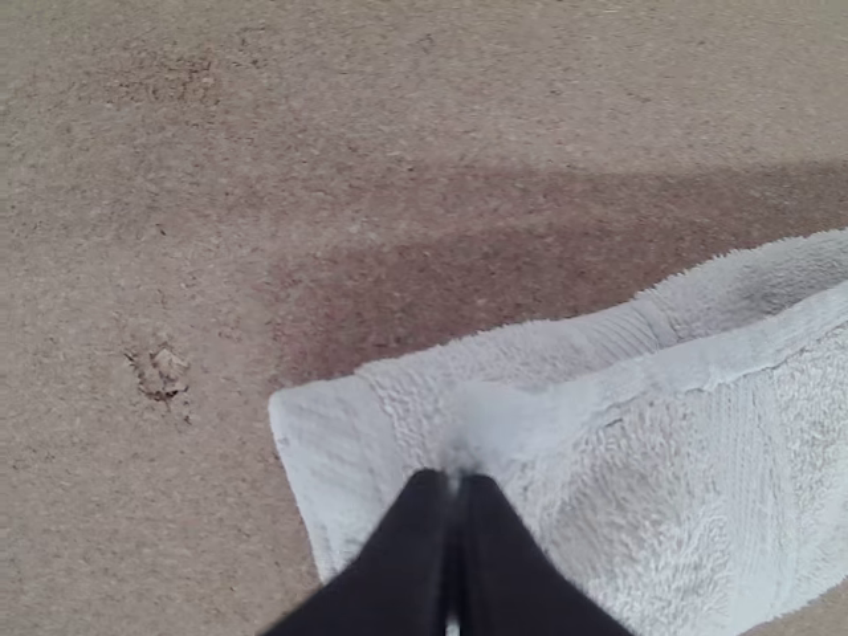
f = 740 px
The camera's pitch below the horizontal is 76°.
